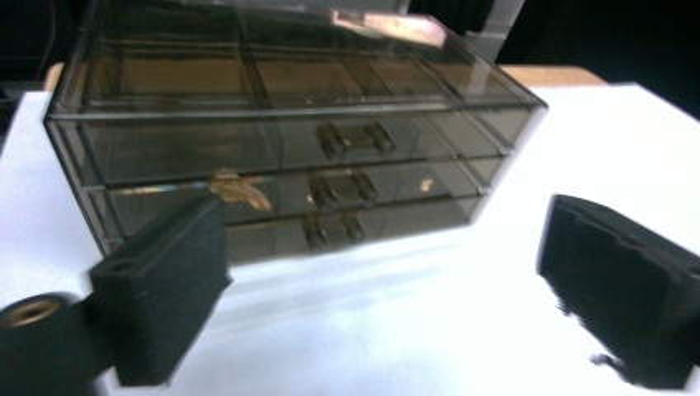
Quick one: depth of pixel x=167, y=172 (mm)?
151 mm

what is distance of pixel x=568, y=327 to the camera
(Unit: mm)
227 mm

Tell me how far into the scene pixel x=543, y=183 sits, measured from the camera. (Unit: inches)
13.2 in

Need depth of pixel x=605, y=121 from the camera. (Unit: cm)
46.8 cm

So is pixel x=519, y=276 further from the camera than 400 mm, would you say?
no

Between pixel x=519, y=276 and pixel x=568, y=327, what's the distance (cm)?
4.2 cm

